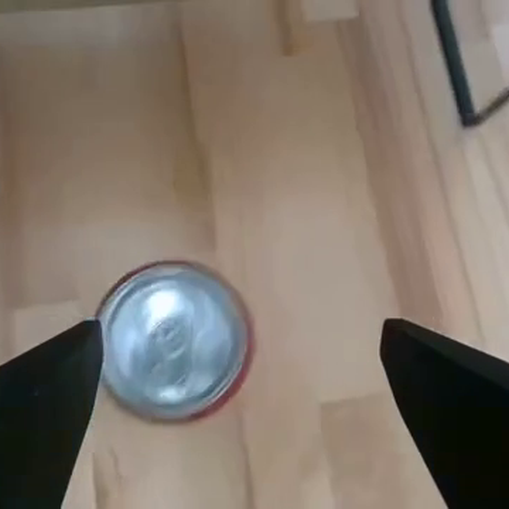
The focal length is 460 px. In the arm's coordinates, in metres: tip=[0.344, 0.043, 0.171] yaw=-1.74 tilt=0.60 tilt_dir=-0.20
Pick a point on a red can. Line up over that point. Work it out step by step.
Red can: pixel (173, 340)
Where the gripper would land: (214, 355)
Offset right in the image ~ -0.026 m
Offset up in the image ~ 0.010 m
Image right, in the arm's axes = (cos(yaw), sin(yaw)) = (cos(-1.74), sin(-1.74)) = (-0.168, -0.986)
Image up, in the arm's axes = (-sin(yaw), cos(yaw)) = (0.986, -0.168)
Move = offset right * image right + offset up * image up = -0.026 * (-0.168, -0.986) + 0.010 * (0.986, -0.168) = (0.014, 0.024) m
Target = tip + move = (0.344, 0.043) + (0.014, 0.024) = (0.358, 0.067) m
Distance to move = sqrt(0.014**2 + 0.024**2) = 0.028 m
Lined up before moving (within 0.02 m)? 0.028 >= 0.02, so no
